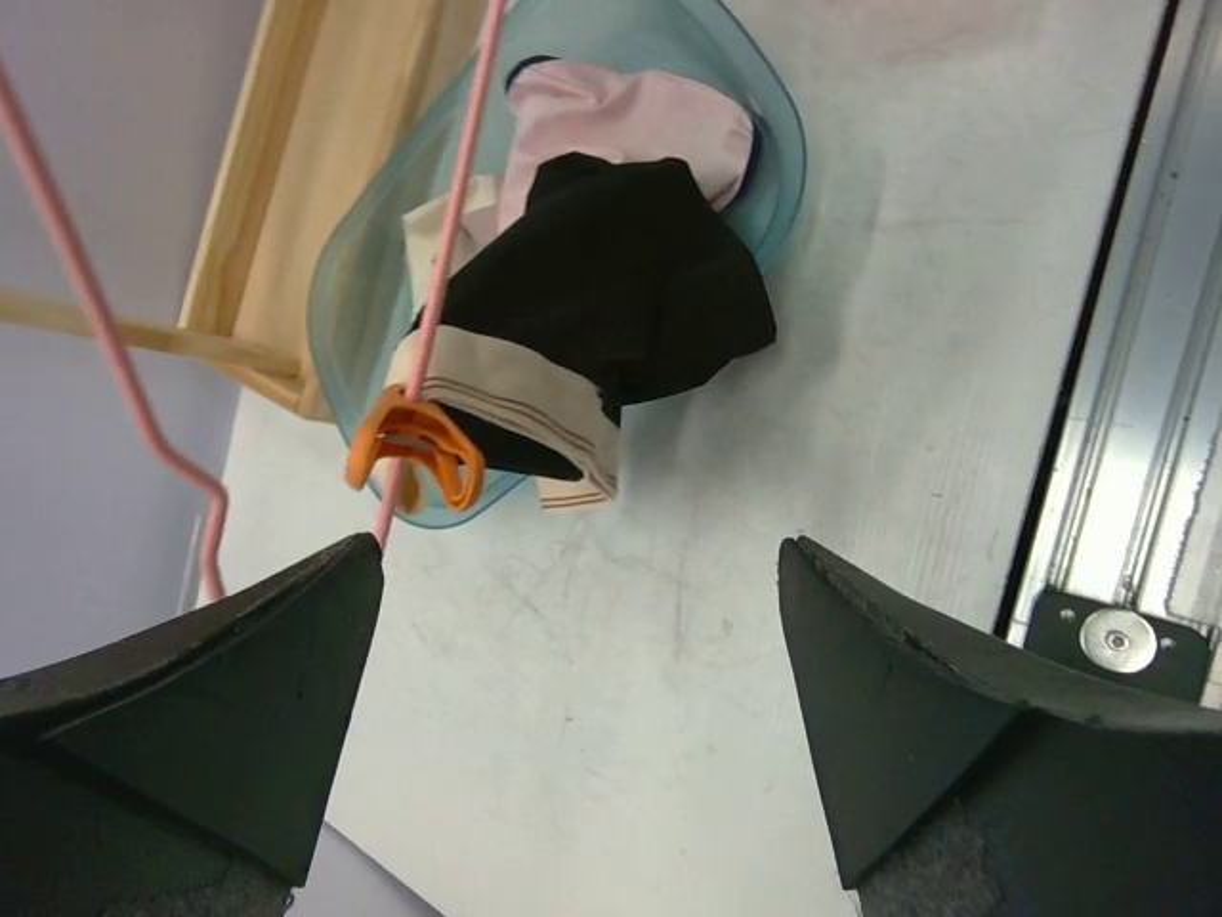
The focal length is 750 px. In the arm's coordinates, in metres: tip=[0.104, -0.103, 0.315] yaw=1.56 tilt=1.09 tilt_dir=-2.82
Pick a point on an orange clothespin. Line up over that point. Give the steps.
Orange clothespin: at (413, 430)
Where the gripper would land: (903, 551)
Error right in the image ≈ -0.060 m
Error up in the image ≈ 0.031 m
Image right, in the arm's axes = (cos(yaw), sin(yaw)) = (cos(1.56), sin(1.56)) = (0.011, 1.000)
Image up, in the arm's axes = (-sin(yaw), cos(yaw)) = (-1.000, 0.011)
Move = error right * image right + error up * image up = -0.060 * (0.011, 1.000) + 0.031 * (-1.000, 0.011) = (-0.032, -0.060) m
Target = tip + move = (0.104, -0.103) + (-0.032, -0.060) = (0.072, -0.163) m
Distance to move = sqrt((-0.032)^2 + (-0.060)^2) = 0.068 m
Already lined up (within 0.02 m)? 0.068 >= 0.02, so no
